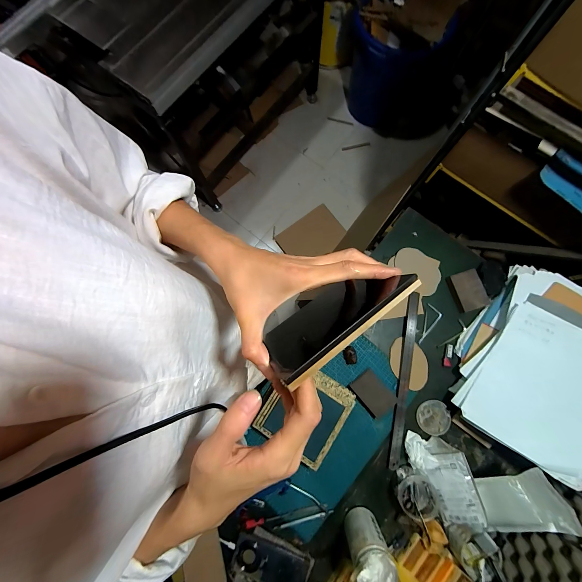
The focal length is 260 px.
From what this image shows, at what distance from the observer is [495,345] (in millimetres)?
610

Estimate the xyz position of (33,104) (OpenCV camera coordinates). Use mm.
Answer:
(-180, -131, 181)

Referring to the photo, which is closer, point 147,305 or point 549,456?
point 147,305

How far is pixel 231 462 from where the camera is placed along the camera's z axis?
19.5cm

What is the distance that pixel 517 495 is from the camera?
51.0 centimetres

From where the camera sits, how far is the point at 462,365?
0.627 m

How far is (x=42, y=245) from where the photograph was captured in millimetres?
154

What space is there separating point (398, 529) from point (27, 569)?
0.717 metres

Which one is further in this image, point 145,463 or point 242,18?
point 242,18

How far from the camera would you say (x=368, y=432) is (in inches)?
25.02

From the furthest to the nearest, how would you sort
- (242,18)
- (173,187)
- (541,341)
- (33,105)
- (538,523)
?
(242,18), (541,341), (538,523), (173,187), (33,105)

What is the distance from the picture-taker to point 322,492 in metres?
0.607

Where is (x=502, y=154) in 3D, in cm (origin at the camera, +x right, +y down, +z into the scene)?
(59.3, -38.2, 72.6)

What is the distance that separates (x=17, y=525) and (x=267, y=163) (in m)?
1.763

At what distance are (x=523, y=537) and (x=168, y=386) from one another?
2.561 ft

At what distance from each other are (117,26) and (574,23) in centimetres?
120.5

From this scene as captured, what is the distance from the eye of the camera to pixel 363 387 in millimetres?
631

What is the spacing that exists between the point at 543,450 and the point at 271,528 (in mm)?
605

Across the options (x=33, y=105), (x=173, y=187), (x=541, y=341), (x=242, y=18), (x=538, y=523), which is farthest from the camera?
(x=242, y=18)

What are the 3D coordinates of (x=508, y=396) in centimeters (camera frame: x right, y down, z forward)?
(47.9, 23.4, 57.3)

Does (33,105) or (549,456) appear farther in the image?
(549,456)

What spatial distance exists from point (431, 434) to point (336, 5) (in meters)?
2.116

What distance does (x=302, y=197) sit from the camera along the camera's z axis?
5.657 ft
